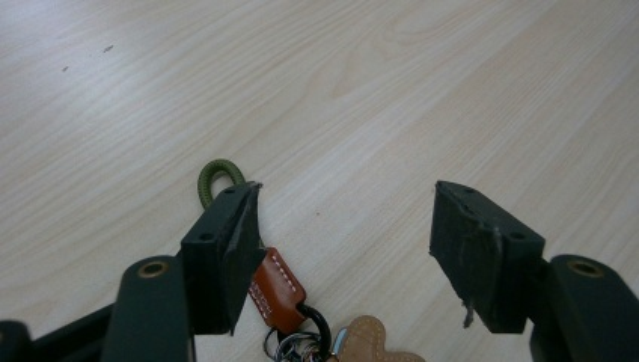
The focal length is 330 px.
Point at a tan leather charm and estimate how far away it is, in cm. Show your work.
Pixel: (278, 293)
Edge pixels: (256, 307), (296, 279)
Size in the image = √((296 − 256)² + (307 − 279)²) = 49 px
True size ≈ 2.4 cm
Depth = focal length × true size / size in the image = 330 × 2.4 / 49 = 16.2 cm
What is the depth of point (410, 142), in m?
0.214
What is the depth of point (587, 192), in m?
0.201
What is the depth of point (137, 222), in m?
0.183
